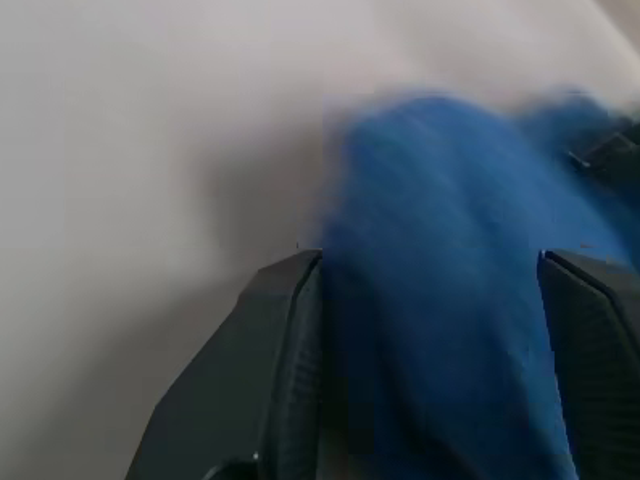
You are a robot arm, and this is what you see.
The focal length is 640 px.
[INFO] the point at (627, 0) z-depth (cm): 29.9
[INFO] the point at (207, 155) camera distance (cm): 10.3
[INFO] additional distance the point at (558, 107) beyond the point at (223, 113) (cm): 6.2
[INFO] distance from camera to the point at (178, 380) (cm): 7.4
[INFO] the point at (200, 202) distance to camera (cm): 9.7
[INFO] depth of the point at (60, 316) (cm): 8.1
